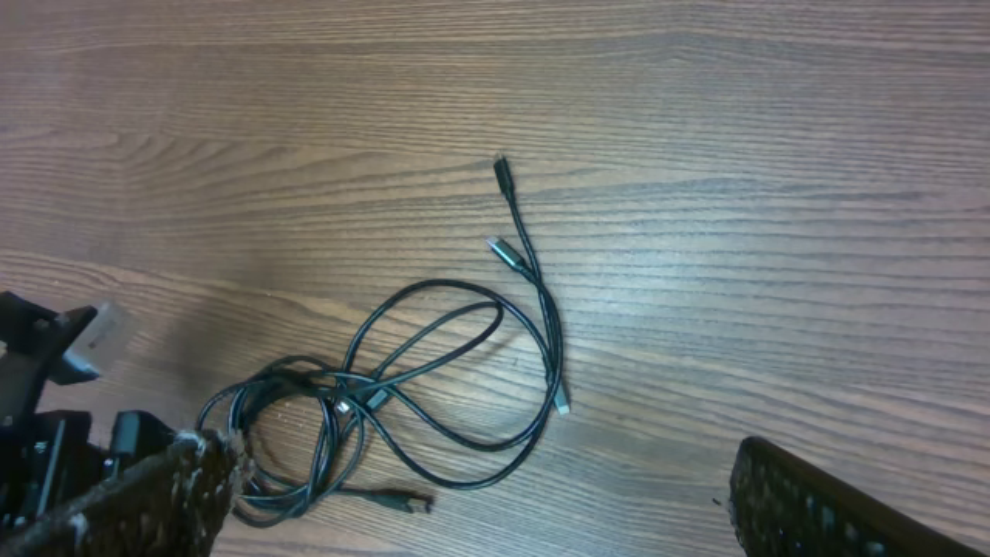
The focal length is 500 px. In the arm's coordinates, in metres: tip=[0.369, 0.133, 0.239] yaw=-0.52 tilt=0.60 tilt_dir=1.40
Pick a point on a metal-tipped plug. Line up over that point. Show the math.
Metal-tipped plug: pixel (500, 246)
Spot straight below the gripper: (578, 374)
Gap right in the image ~ -0.052 m
Gap up in the image ~ 0.087 m
Image right, in the arm's axes = (cos(yaw), sin(yaw)) = (cos(-0.52), sin(-0.52)) = (0.868, -0.497)
Image up, in the arm's axes = (-sin(yaw), cos(yaw)) = (0.497, 0.868)
Move = gap right * image right + gap up * image up = -0.052 * (0.868, -0.497) + 0.087 * (0.497, 0.868) = (-0.002, 0.101) m
New position = tip + move = (0.369, 0.133) + (-0.002, 0.101) = (0.367, 0.234) m
Distance to move = sqrt((-0.002)**2 + 0.101**2) = 0.101 m
Already lined up (within 0.02 m)? 0.101 >= 0.02, so no
